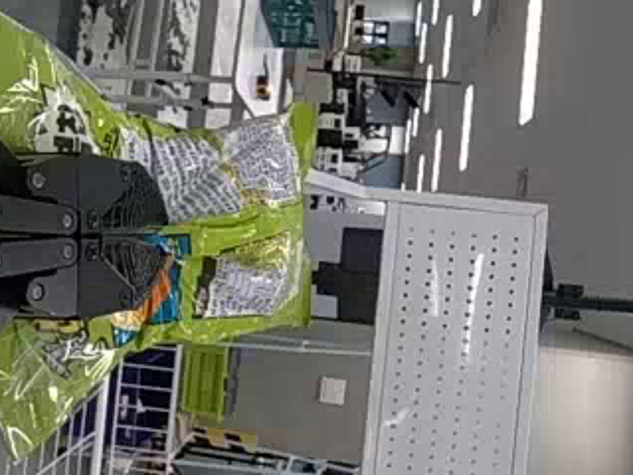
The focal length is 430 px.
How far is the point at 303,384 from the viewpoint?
7.201 feet

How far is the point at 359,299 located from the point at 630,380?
154.4cm

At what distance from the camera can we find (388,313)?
1.713 ft

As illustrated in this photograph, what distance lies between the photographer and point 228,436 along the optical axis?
221.3 cm

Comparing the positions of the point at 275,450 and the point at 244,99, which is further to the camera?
the point at 275,450

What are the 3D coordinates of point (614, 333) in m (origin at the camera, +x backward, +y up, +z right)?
(-2.412, -0.541, 1.674)

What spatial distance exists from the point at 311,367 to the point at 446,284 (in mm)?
1800

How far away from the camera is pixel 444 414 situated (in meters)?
0.52

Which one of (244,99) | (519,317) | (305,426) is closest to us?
(519,317)

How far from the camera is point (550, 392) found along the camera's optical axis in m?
2.09

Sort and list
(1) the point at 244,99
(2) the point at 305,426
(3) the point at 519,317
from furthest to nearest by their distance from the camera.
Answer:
(2) the point at 305,426 > (1) the point at 244,99 > (3) the point at 519,317

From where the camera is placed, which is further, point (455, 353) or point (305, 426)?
point (305, 426)

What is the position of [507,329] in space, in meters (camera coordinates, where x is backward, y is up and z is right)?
(-0.512, -0.110, 0.227)

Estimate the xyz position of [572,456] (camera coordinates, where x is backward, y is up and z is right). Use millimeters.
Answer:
(-2053, -1050, 1227)

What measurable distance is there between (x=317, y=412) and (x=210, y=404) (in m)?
0.57

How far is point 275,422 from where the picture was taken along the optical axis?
2.19 m

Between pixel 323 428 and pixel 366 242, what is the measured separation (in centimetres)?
114.0

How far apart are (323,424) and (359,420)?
180mm

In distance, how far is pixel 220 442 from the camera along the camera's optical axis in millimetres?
2209

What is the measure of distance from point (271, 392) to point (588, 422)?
1.54 m

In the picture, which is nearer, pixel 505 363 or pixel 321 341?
pixel 505 363

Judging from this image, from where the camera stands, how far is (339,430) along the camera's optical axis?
2.14 m

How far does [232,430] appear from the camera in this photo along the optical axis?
2214 millimetres
